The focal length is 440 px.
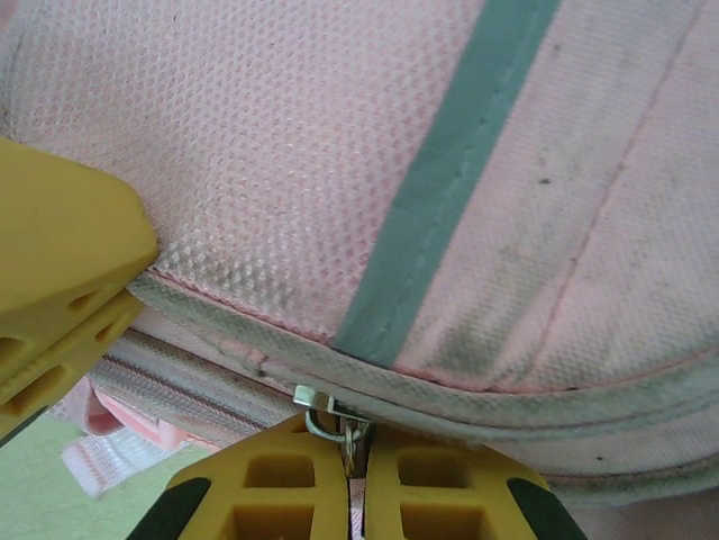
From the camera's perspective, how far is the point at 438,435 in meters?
0.07

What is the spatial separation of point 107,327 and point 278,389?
3.2cm

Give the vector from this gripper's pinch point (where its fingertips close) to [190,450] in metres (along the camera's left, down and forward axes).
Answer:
(0.070, 0.043, 0.090)

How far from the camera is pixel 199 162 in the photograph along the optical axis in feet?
0.25

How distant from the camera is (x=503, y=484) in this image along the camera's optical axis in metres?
0.06

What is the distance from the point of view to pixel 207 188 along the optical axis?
0.246 feet

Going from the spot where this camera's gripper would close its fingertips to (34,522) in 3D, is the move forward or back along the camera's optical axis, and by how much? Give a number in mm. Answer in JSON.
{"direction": "forward", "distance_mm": 116}

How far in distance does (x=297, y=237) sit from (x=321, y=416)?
3.1 cm

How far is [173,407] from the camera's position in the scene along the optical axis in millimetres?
96

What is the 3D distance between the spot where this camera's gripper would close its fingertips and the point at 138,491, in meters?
0.15

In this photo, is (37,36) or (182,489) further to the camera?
(37,36)

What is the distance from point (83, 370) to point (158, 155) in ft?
0.13

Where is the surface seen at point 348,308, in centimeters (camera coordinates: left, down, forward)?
(0.1, 0.7, 7.1)

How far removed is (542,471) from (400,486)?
3.2 cm

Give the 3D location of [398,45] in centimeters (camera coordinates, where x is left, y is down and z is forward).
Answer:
(-0.7, -3.7, 7.4)

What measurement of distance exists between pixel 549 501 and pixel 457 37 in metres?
0.07

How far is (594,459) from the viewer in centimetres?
7.5

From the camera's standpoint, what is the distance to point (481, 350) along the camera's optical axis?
70 mm

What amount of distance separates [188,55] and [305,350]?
57mm

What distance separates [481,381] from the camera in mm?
70

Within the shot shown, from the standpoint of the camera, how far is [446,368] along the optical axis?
2.78 inches

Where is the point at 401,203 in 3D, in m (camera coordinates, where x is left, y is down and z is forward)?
(-0.007, -0.010, 0.071)

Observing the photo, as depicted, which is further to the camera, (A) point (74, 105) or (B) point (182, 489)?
(A) point (74, 105)

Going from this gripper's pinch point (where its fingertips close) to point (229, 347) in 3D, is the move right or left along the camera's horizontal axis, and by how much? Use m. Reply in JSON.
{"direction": "left", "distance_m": 0.022}
